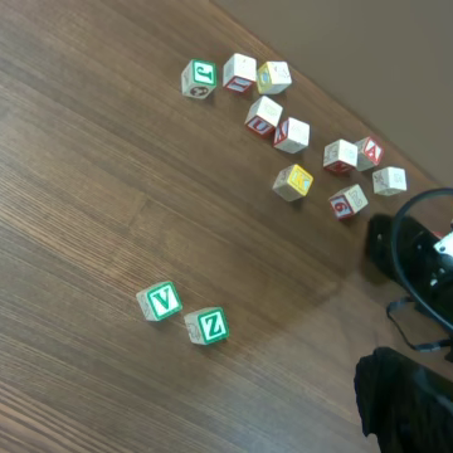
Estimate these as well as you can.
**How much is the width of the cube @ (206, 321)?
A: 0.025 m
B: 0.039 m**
B

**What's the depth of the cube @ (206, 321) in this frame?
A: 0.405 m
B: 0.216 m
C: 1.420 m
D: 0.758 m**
A

